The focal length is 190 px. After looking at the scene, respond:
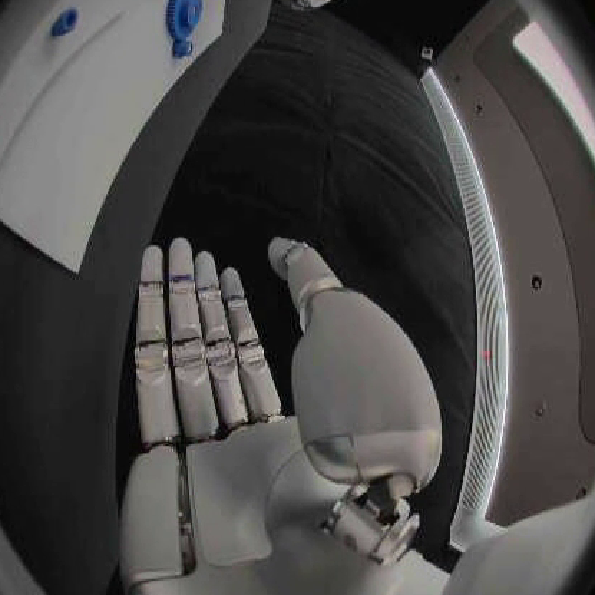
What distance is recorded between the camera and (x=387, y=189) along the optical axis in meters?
0.912

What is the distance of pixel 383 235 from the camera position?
825mm

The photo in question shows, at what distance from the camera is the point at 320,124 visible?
76.0 cm

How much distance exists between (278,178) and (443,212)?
127.0 centimetres

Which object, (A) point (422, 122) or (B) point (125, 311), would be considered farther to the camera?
(A) point (422, 122)

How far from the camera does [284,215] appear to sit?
604 mm

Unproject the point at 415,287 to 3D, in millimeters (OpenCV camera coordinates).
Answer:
(594, -45, 877)

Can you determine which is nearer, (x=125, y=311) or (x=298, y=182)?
(x=125, y=311)

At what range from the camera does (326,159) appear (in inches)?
28.82

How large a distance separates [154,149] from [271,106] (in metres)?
0.695

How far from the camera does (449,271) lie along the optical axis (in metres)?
1.050

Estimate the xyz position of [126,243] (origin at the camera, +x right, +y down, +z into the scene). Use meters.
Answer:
(-0.223, -0.061, 0.188)

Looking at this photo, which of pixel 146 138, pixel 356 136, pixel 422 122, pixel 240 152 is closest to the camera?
pixel 146 138

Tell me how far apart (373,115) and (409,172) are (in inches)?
15.31

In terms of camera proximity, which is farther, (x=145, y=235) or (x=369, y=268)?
(x=369, y=268)

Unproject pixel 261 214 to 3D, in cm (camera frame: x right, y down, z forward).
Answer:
(-10.8, -20.7, 56.9)

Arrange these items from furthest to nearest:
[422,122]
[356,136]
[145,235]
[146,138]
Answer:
[422,122], [356,136], [145,235], [146,138]

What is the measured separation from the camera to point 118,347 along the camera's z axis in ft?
0.678

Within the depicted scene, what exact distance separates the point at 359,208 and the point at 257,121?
0.506 m

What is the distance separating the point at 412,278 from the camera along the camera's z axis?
87.6cm

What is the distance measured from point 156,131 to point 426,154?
5.943 feet

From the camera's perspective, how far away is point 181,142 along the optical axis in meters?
0.263

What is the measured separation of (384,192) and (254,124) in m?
0.676
